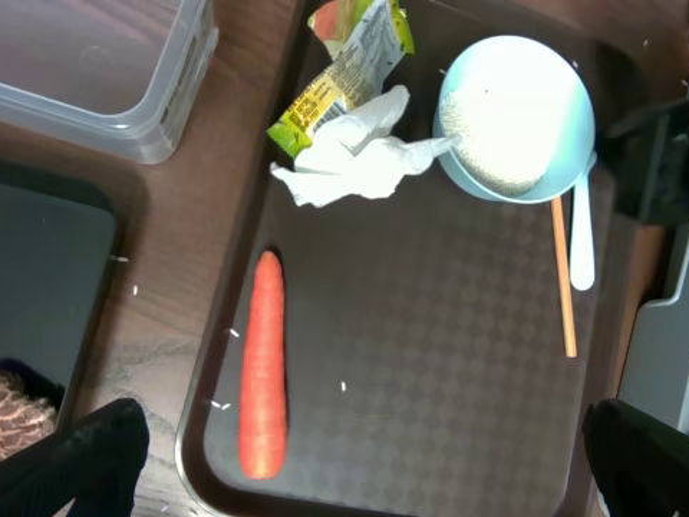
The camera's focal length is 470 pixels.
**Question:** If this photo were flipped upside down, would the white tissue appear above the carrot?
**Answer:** No

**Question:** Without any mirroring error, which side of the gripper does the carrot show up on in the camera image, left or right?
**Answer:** Left

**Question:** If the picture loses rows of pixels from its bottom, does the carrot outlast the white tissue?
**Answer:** No

